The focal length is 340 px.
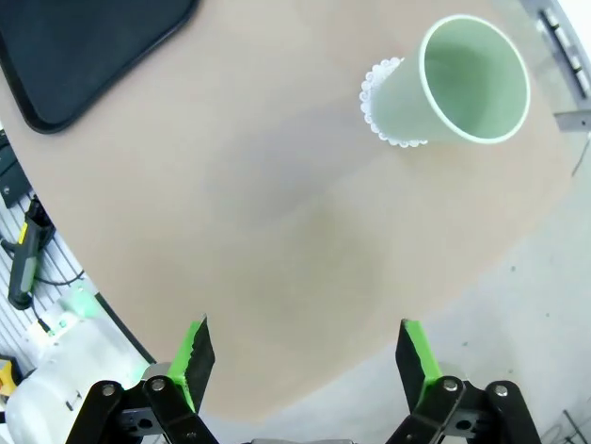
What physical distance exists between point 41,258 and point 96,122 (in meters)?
0.32

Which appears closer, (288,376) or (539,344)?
(288,376)

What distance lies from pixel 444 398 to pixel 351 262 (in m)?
0.28

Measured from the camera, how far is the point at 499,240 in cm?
37.0

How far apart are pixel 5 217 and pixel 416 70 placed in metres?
0.69

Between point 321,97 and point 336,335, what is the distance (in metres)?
0.26

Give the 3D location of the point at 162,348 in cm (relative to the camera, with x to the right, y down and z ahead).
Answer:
(-16.0, 15.0, 36.7)

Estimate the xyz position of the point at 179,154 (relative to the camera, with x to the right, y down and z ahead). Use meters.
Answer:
(-0.121, -0.071, 0.337)

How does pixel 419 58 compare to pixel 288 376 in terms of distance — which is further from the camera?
pixel 288 376

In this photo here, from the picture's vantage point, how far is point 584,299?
146.2 centimetres

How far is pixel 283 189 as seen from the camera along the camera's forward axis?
1.141 feet

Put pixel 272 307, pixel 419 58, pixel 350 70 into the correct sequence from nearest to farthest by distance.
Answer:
pixel 419 58
pixel 350 70
pixel 272 307

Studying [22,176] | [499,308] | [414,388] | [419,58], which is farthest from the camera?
[499,308]

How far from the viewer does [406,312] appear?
0.38m

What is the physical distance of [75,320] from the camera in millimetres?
472

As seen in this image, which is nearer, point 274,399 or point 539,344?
point 274,399

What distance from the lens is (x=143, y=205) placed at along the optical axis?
1.125ft

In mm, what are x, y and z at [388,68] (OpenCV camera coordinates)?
(99, -165, 331)

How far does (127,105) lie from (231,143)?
0.417 feet

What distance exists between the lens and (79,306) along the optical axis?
1.609 feet

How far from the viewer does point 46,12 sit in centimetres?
29.2

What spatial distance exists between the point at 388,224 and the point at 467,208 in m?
0.10

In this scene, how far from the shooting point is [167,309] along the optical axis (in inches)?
14.22
